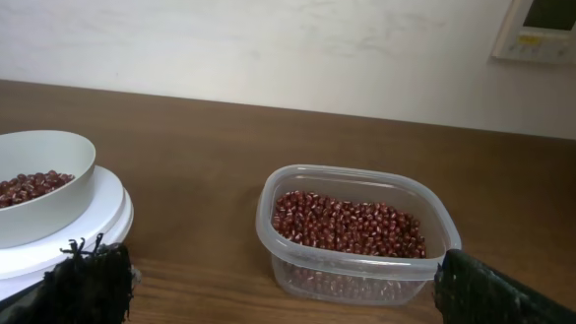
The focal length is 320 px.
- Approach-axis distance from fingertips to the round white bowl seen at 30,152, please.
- 200 mm
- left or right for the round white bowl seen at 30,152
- left
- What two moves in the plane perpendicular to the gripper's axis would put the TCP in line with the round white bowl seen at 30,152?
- 249 mm to the left and 60 mm down
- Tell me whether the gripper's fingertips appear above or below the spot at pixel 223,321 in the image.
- above
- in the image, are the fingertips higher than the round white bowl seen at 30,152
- no
